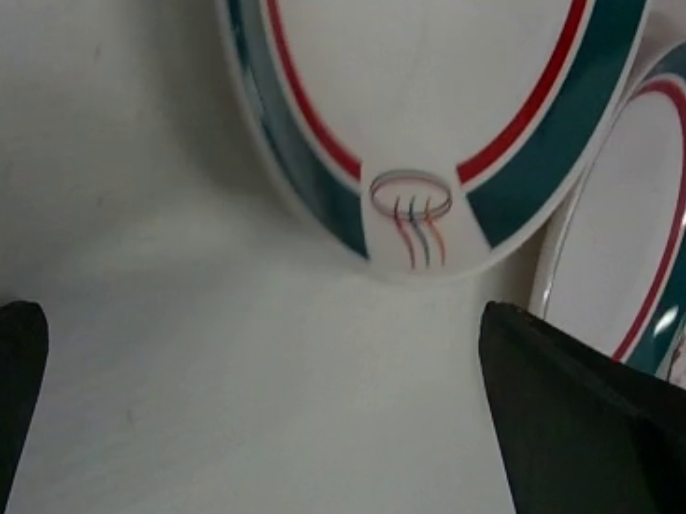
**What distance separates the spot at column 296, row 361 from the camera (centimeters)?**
20.7

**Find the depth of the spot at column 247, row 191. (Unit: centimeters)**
17.4

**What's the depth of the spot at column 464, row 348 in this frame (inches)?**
10.7

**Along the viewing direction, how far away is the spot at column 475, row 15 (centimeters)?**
21.2

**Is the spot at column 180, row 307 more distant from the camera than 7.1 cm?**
yes

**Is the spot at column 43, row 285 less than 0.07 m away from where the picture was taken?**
no

